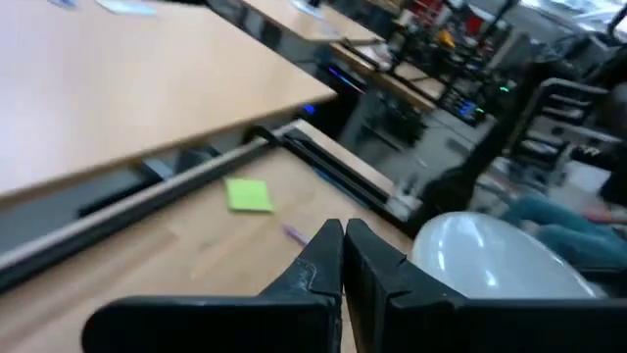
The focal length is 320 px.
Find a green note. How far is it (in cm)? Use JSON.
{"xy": [247, 191], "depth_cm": 57.5}
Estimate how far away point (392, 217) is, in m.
0.694
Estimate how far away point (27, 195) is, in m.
0.429
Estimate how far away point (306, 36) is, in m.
1.850
